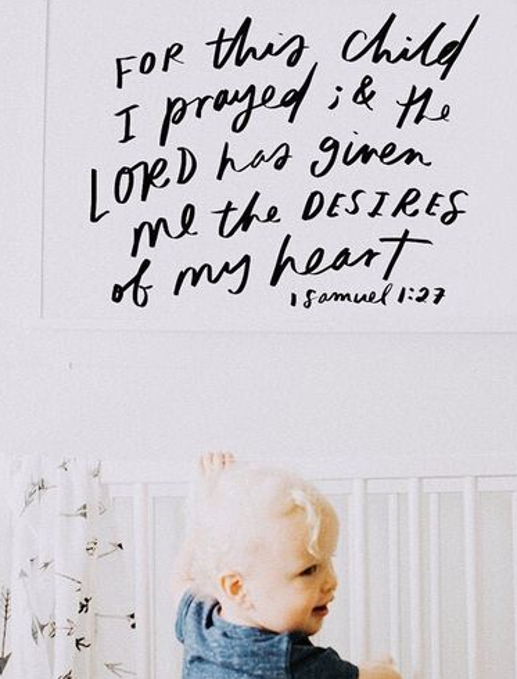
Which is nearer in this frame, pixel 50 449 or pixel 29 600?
pixel 29 600

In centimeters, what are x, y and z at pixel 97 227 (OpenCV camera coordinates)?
(-29, -20, 217)

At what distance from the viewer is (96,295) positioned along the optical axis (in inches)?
85.0

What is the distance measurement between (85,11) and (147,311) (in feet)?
1.80

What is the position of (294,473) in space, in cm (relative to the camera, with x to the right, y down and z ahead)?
(4, 15, 132)

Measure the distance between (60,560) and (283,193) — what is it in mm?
973

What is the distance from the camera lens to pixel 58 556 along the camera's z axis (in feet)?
4.61

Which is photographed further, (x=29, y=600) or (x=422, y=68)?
(x=422, y=68)

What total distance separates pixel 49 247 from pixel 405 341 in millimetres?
661

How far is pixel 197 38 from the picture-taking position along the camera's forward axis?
7.21ft

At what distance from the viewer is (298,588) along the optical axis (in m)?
1.21

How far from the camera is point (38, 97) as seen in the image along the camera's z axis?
2.20 meters

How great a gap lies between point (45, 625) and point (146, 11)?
1.22 m

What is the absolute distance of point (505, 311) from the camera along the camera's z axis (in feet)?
6.97

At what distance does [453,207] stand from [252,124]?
0.39 m

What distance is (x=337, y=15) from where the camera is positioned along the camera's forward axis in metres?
2.19

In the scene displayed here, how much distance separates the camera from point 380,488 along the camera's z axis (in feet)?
6.95

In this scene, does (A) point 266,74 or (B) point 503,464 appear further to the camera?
(A) point 266,74

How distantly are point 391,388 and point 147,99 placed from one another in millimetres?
682

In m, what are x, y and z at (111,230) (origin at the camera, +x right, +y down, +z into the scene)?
(-0.26, -0.19, 2.17)

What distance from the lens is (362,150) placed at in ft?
7.14
